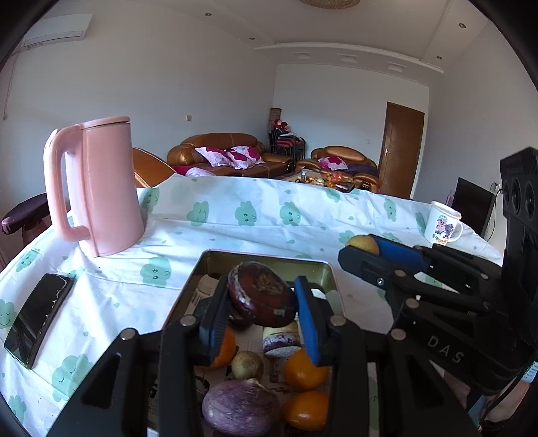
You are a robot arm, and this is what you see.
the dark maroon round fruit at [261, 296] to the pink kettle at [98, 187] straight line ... 290 millimetres.
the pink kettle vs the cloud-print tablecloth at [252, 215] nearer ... The pink kettle.
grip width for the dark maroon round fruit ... 42 millimetres.
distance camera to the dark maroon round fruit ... 98 millimetres.
